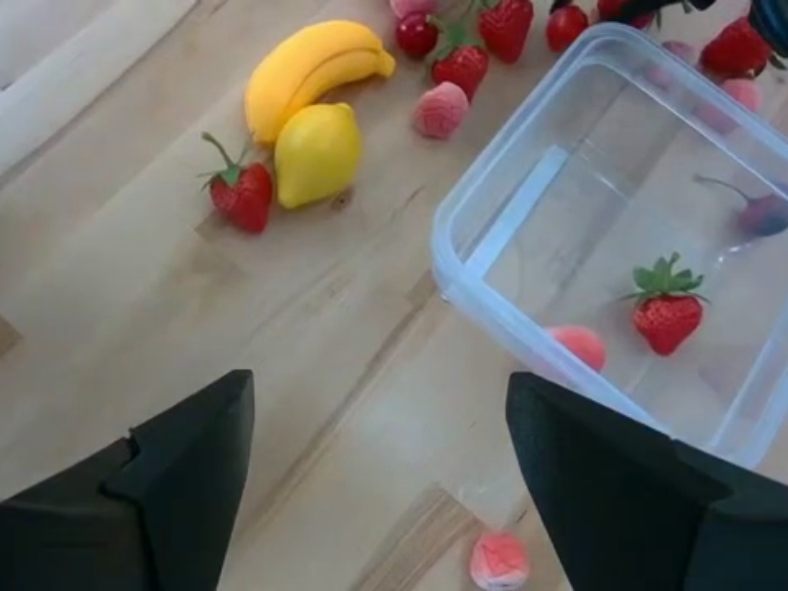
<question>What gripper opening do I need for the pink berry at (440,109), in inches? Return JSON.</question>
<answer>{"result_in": 1.2}</answer>
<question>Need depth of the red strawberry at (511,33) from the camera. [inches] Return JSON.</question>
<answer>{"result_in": 12.5}</answer>
